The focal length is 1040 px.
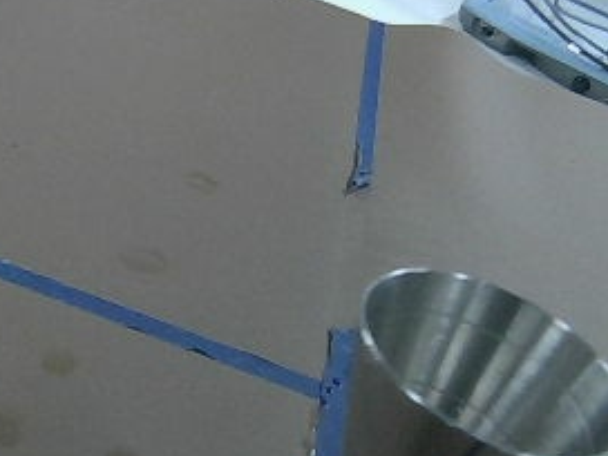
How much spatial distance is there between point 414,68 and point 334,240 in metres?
0.24

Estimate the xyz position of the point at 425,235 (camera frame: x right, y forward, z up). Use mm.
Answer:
(53, 474, -4)

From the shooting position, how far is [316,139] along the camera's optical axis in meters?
0.52

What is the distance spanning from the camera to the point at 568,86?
1.08m

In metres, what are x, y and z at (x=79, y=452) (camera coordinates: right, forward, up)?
(-0.063, 0.286, -0.064)

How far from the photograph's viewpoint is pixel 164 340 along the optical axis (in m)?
0.34

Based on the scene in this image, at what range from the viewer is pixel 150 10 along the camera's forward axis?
0.58 m

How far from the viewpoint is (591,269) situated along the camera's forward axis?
1.661ft

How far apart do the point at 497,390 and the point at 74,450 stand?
0.14 m

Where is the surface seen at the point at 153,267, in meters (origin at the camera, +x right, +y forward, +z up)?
(-0.055, 0.376, -0.014)

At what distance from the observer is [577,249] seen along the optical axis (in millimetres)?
520

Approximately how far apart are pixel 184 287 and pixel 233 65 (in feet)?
0.70

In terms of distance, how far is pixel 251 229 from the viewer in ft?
1.39

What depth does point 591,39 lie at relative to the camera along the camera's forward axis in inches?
43.97

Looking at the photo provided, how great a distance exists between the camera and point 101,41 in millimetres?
524

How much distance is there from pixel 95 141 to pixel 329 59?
214 mm
